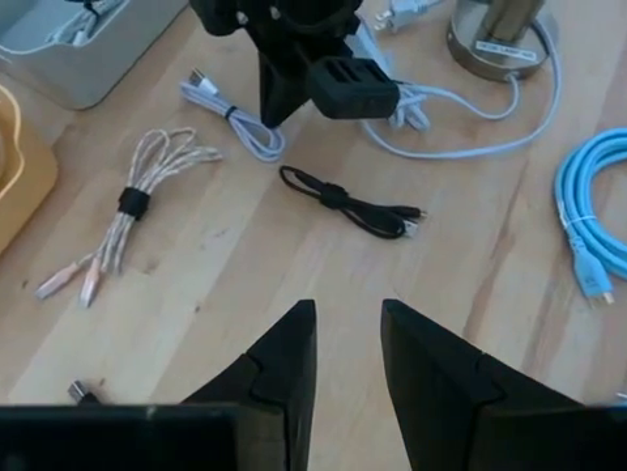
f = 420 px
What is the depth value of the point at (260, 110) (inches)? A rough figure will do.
14 in.
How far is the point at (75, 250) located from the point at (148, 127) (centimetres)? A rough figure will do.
12 cm.
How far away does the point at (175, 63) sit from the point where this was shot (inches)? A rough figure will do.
15 in.
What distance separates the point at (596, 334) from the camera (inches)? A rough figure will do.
13 in.
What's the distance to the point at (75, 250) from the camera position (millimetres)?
334 mm.
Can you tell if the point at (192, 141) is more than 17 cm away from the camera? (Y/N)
Y.
